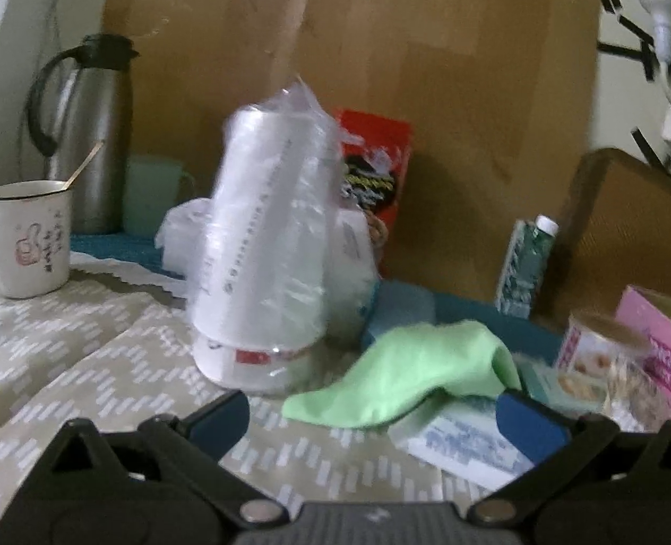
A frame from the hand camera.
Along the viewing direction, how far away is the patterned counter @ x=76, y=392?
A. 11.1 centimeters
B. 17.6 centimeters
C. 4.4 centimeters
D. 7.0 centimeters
B.
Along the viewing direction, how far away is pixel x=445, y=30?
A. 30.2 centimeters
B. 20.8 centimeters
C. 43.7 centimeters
C.
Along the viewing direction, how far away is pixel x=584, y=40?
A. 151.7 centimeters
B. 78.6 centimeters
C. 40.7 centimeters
C.
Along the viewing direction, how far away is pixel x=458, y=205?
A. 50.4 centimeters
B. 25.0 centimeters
A.
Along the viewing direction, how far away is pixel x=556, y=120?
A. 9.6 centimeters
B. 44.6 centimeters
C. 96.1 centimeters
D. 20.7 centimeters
B.
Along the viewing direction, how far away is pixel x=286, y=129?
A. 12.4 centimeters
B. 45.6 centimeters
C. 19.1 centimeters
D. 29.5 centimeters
C.
